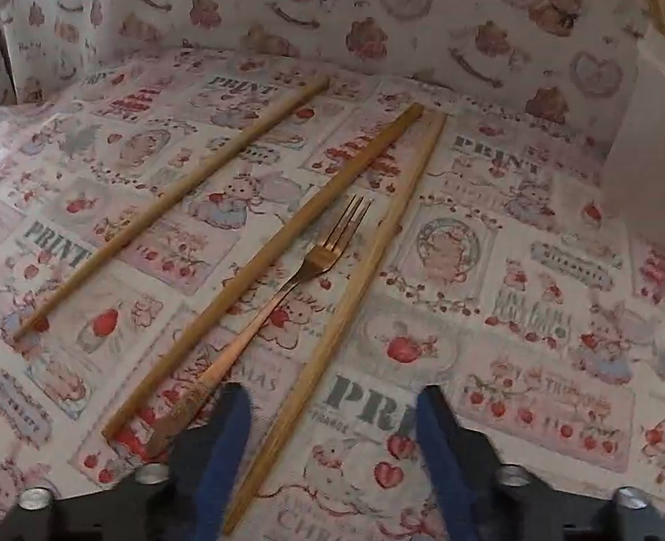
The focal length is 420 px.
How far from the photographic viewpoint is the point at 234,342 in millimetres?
139

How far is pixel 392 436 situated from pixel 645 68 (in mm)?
206

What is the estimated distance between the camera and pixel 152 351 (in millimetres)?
137

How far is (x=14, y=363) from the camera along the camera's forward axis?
0.13 meters

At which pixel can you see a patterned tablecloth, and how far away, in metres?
(571, 372), 0.135 metres

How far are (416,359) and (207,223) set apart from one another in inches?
4.18

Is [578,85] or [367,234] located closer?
[367,234]

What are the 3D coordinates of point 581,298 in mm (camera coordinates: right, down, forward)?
(107, 11, 157)

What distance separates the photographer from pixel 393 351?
14.1cm

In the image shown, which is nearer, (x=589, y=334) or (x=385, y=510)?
(x=385, y=510)

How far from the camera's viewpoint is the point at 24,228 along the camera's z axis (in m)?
0.18

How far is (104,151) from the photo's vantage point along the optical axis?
21.5cm

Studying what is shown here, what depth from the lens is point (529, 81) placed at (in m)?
0.23

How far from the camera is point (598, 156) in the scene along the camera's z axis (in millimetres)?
230

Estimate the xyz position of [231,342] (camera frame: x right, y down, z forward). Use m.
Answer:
(-0.034, 0.025, 0.138)

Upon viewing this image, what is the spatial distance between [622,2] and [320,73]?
209mm

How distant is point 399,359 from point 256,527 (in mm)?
72

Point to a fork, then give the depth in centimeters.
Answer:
(306, 273), 15.9 centimeters

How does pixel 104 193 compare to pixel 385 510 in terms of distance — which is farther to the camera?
pixel 104 193
